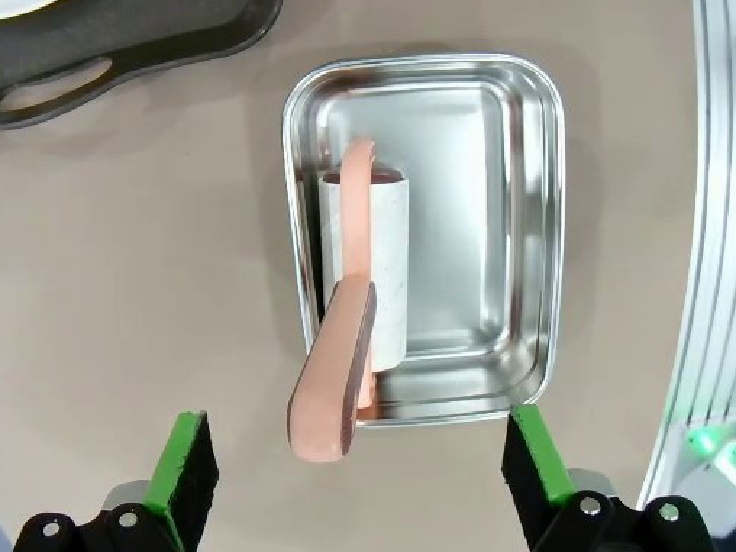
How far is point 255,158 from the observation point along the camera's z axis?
28.3 cm

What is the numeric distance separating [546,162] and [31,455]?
0.432 meters

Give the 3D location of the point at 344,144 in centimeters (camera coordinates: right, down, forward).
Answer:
(-1.3, -7.1, 27.8)

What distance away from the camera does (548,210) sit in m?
0.247

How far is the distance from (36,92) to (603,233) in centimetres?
36.0

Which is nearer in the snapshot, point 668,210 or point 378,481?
point 668,210

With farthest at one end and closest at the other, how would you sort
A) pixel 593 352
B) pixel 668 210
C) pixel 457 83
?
pixel 593 352 → pixel 668 210 → pixel 457 83

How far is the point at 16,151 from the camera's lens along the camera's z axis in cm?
27.6

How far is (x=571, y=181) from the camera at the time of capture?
0.947 feet

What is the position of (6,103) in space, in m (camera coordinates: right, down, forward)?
(-0.228, -0.110, 0.265)

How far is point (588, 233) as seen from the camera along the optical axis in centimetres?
29.9

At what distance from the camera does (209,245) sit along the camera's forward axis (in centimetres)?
29.9

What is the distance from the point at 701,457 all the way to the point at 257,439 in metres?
0.537

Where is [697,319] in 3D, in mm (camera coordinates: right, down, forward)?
(352, 46, 484)

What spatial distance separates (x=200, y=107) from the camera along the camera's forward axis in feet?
0.895

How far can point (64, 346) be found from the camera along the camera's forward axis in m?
0.321

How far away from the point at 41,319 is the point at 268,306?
16.6cm

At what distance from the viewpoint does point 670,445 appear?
53.3 centimetres

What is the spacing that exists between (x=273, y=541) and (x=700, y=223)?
0.491m

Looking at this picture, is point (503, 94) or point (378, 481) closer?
point (503, 94)

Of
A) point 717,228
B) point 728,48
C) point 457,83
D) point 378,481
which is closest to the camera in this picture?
point 457,83

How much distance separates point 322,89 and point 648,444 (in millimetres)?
344

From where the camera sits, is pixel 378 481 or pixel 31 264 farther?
pixel 378 481
